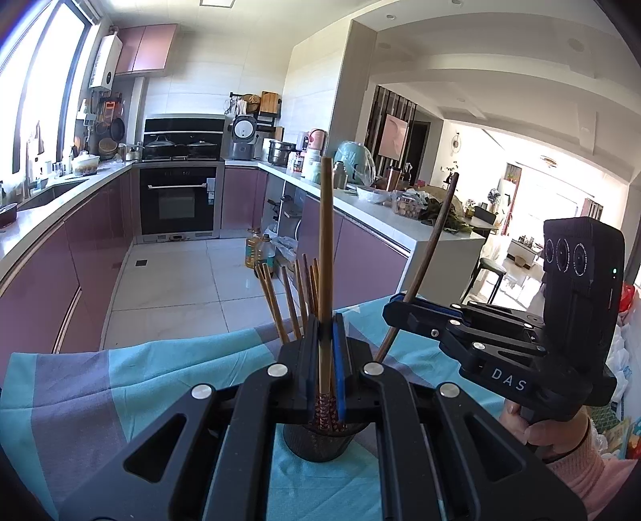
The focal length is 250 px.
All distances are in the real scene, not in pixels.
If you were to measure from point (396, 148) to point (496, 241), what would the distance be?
8.196ft

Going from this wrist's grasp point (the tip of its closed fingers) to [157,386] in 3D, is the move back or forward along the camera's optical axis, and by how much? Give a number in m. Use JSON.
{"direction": "forward", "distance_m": 0.092}

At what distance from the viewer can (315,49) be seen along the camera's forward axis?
1676 mm

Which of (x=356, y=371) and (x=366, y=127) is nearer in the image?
(x=356, y=371)

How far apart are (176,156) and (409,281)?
7.116ft

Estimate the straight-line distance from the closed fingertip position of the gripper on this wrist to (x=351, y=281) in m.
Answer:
0.979

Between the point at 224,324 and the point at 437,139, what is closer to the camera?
the point at 224,324

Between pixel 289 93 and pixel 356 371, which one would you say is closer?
pixel 356 371

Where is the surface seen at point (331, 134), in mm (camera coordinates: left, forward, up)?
(-62, 1667, 920)

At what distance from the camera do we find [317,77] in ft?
5.603

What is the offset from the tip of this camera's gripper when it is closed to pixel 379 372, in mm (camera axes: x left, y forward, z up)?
(-19, -56, -3)

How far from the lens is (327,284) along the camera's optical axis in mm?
116

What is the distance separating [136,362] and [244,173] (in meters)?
2.130

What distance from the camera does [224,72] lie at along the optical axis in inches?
75.16

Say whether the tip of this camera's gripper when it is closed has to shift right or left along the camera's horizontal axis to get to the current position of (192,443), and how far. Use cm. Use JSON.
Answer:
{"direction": "left", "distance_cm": 3.3}

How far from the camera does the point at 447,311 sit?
16.0 centimetres

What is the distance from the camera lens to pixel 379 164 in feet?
11.098

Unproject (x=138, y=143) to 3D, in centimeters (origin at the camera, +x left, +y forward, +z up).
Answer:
(183.6, 174.6, 114.3)

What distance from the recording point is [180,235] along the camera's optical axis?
81.09 inches

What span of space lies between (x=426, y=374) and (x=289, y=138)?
236.7 centimetres

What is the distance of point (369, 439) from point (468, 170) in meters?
5.078

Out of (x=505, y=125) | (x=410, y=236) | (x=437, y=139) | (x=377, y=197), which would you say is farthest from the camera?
(x=437, y=139)

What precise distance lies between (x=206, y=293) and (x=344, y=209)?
108.9cm

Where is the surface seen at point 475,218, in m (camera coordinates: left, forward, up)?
(-1.599, 2.199, 0.413)

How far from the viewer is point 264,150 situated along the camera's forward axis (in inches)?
85.44

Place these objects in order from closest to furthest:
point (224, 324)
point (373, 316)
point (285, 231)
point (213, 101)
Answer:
point (373, 316)
point (224, 324)
point (285, 231)
point (213, 101)

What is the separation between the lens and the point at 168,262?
1.724 metres
